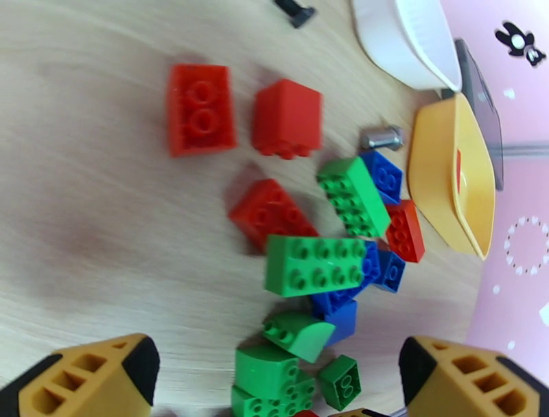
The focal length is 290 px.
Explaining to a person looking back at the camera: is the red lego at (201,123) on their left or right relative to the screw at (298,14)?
Right.

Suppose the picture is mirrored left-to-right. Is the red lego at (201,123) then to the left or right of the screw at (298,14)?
Right.

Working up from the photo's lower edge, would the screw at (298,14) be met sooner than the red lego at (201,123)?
No.

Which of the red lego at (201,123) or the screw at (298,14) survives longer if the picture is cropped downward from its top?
The red lego.

